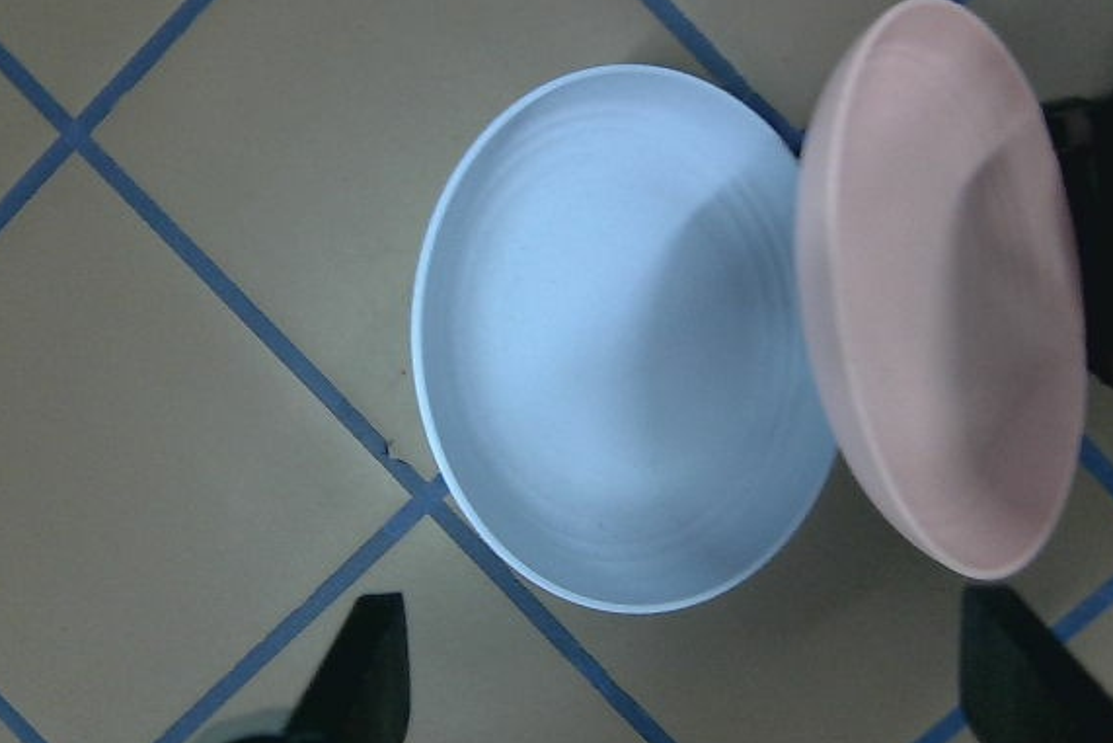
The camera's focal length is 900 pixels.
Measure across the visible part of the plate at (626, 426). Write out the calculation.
Real span: about 19.6 cm
Opposite edges: (579, 72), (650, 611)
Apparent span = sqrt((650 - 579)^2 + (611 - 72)^2) = 544 px
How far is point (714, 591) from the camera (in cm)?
33.5
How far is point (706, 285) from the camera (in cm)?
37.9
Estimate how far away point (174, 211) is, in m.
0.423
